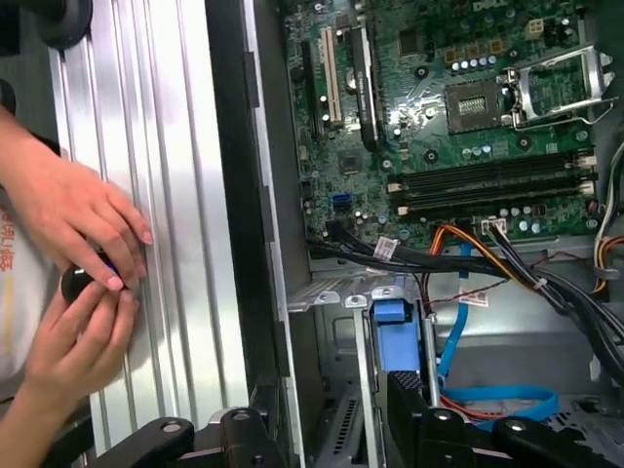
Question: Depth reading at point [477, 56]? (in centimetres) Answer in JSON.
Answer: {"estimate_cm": 32.2}

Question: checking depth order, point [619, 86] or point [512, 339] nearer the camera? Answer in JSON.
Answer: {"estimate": "point [619, 86]"}

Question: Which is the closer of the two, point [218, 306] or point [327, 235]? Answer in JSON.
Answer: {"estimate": "point [327, 235]"}

